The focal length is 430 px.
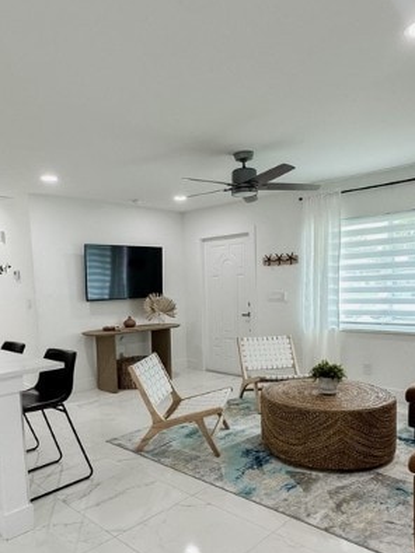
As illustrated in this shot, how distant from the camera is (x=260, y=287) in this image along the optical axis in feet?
20.5

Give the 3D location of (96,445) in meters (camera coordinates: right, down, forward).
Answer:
(-0.98, 1.49, 3.59)

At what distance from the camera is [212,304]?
269 inches

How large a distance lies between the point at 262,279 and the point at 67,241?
2705 millimetres

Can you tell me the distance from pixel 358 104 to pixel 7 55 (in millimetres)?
2186

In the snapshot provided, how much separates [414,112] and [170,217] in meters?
4.16

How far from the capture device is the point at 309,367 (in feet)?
18.1

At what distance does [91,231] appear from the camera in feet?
19.2

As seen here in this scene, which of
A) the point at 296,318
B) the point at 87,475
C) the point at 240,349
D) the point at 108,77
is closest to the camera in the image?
the point at 108,77

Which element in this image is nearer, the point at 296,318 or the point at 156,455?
the point at 156,455

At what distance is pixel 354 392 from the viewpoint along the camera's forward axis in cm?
349

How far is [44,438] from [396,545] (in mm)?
2972

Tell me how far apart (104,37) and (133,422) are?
334 cm

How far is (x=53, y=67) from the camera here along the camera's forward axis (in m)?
2.38

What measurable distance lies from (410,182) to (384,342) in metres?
1.77

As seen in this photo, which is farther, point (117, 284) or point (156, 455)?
point (117, 284)

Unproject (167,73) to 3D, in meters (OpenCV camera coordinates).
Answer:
(-0.23, -1.10, 2.52)

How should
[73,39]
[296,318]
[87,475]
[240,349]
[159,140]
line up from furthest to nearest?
[296,318] > [240,349] > [159,140] > [87,475] > [73,39]

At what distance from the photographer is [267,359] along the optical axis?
4.87 meters

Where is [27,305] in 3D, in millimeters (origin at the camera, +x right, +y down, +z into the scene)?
(-2286, 398, 5327)

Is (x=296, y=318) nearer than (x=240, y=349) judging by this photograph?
No

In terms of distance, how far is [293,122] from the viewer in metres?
3.39

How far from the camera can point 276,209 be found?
6.07 metres
